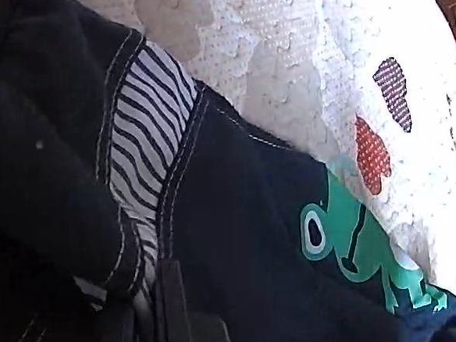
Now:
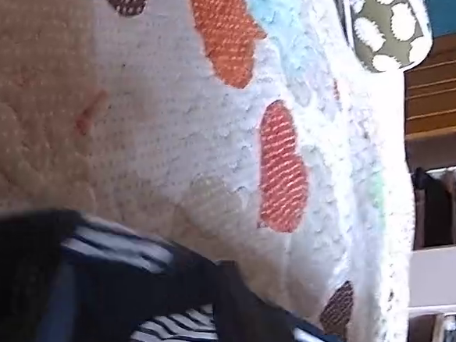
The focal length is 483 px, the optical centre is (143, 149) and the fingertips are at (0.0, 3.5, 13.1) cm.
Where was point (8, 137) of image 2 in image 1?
out of view
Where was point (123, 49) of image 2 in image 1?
out of view
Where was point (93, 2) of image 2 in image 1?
out of view
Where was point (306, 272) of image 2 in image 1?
[346, 33]
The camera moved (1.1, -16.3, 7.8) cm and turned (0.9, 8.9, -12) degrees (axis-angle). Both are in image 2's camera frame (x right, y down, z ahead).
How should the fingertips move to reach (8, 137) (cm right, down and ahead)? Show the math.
In image 1: out of view, so can't triangulate
Depth: about 16.7 cm
Right of the camera = (x - centre x) * depth / focal length = (8 - 143) * 16.7 / 483 = -4.7 cm
Down from the camera = (y - centre y) * depth / focal length = (137 - 149) * 16.7 / 483 = -0.4 cm
From the fingertips = (right, down, depth) - fingertips = (-4.7, -0.4, 16.7) - (0.0, 3.5, 13.1) = (-4.7, -3.9, 3.6) cm
Would the fingertips close on that exact spot? no
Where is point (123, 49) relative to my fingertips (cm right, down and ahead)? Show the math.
In image 1: out of view, so can't triangulate
Depth: about 22.3 cm
Right of the camera = (x - centre x) * depth / focal length = (123 - 143) * 22.3 / 483 = -0.9 cm
Down from the camera = (y - centre y) * depth / focal length = (49 - 149) * 22.3 / 483 = -4.6 cm
From the fingertips = (right, down, depth) - fingertips = (-0.9, -4.6, 22.3) - (0.0, 3.5, 13.1) = (-0.9, -8.1, 9.2) cm
Would the fingertips close on that exact spot? no
